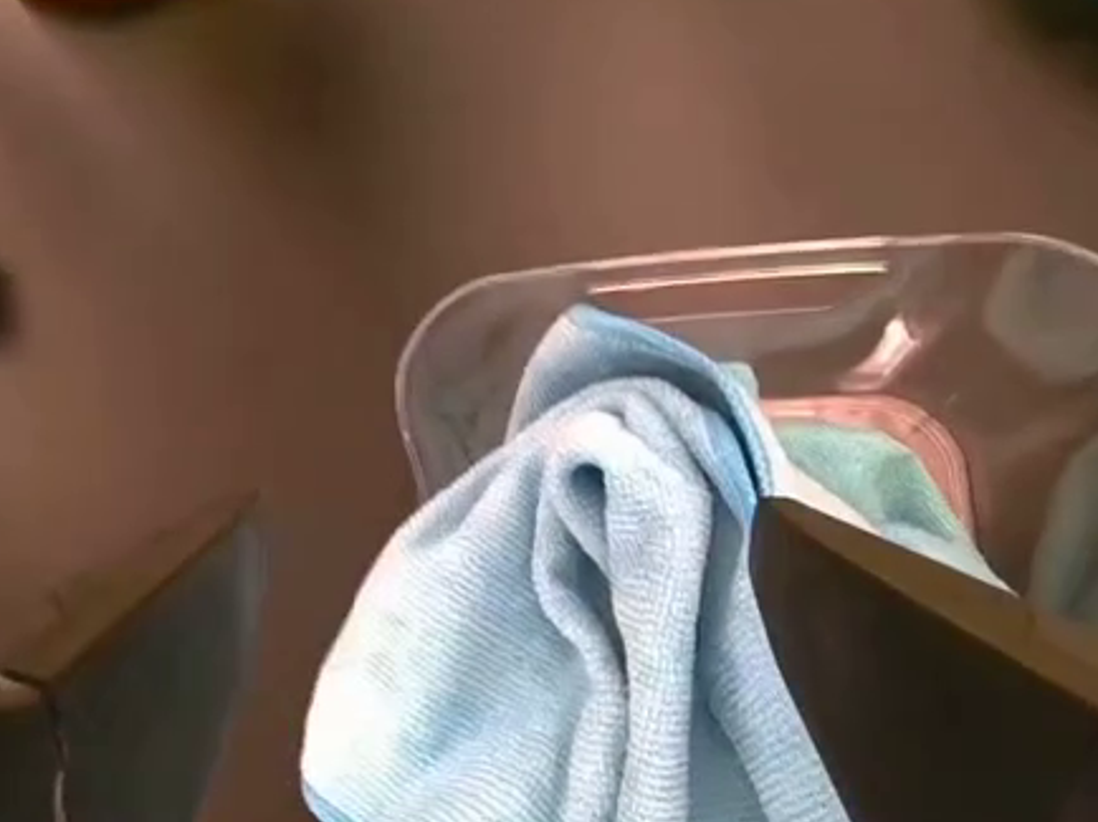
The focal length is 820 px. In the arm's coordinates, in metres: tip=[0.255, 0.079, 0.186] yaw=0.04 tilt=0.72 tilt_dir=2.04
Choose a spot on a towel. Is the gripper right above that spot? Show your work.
Towel: at (550, 694)
Where the gripper would land: (600, 556)
Gap right in the picture ≈ -0.017 m
Gap up in the picture ≈ -0.029 m
Picture right, in the arm's axes = (cos(yaw), sin(yaw)) = (cos(0.04), sin(0.04)) = (0.999, 0.040)
Picture up, in the arm's axes = (-sin(yaw), cos(yaw)) = (-0.040, 0.999)
Move = gap right × picture right + gap up × picture up = -0.017 × (0.999, 0.040) + (-0.029) × (-0.040, 0.999) = (-0.016, -0.030) m
New position = tip + move = (0.255, 0.079) + (-0.016, -0.030) = (0.239, 0.049) m
Length of the move = √((-0.016)² + (-0.030)²) = 0.034 m
Lined up (within 0.02 m)? 0.034 ≥ 0.02, so no
